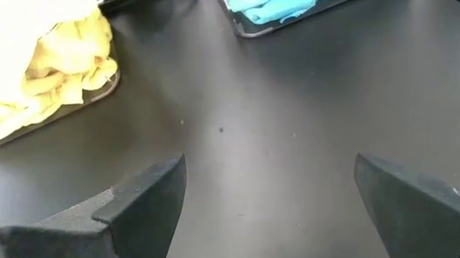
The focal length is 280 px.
In the tool frame, the yellow microfiber towel at pixel (44,70)'s up/down displacement from the approach line is 0.2 inches up.
In this image, the yellow microfiber towel at pixel (44,70) sits on the gripper's left.
Measured along the approach axis, the fingertips are short of the yellow microfiber towel at pixel (44,70) by 7.8 inches.
